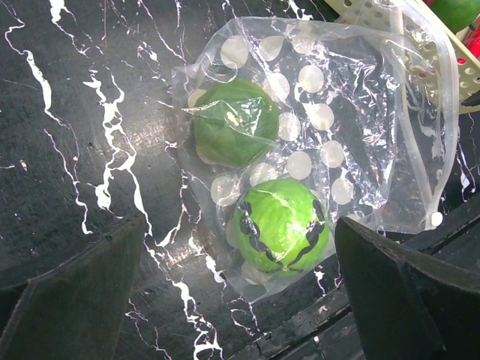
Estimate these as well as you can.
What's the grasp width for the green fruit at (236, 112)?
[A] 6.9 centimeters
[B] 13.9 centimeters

A

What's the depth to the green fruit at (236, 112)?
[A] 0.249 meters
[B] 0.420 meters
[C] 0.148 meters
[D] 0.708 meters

A

